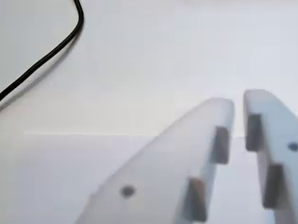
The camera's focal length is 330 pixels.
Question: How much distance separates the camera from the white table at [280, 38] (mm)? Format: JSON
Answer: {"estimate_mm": 254}

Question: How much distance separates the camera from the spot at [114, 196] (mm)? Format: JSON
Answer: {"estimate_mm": 70}

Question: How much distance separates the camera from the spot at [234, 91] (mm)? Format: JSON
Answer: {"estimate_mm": 251}

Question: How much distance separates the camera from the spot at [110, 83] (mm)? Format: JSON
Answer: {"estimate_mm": 277}

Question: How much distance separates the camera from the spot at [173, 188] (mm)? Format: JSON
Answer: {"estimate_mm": 70}

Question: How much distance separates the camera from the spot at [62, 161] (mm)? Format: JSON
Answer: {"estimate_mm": 267}

